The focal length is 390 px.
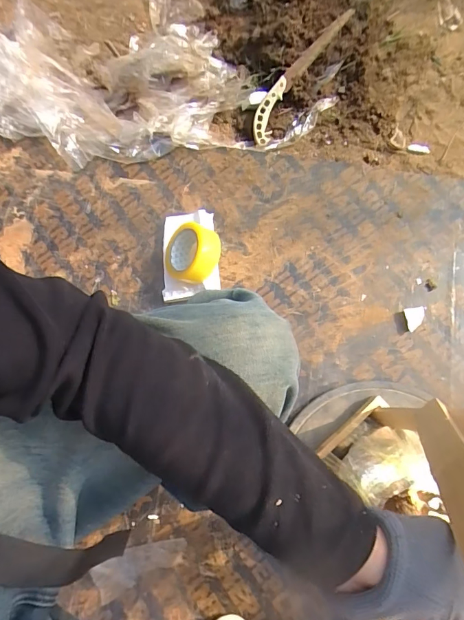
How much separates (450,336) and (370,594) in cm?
69.6

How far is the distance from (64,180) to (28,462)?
72.7 cm

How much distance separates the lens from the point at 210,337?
0.945 ft

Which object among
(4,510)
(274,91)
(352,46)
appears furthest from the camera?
(352,46)

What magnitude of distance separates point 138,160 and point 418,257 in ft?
2.153

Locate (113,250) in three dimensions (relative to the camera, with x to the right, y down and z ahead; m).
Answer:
(-0.254, -0.128, 0.834)

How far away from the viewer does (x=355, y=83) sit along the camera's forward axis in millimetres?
1044

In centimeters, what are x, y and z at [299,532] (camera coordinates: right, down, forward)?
(4.0, 13.1, 23.0)

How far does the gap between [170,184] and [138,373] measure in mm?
721

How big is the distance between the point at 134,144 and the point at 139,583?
87.7cm

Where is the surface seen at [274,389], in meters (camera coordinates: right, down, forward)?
(0.032, 0.061, 0.297)

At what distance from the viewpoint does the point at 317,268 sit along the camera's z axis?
32.80 inches

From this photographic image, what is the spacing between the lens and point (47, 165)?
0.891 m

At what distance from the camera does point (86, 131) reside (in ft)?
2.961

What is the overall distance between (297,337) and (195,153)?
0.478 meters

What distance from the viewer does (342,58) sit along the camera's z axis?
1.101 meters

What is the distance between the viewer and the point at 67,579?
1.144 feet

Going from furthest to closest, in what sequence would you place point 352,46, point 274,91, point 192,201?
point 352,46
point 274,91
point 192,201

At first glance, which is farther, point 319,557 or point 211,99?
point 211,99

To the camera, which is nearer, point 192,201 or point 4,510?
point 4,510

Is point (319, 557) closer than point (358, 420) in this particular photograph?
Yes

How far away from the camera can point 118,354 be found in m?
0.235

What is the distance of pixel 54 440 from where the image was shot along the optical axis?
30.6 cm
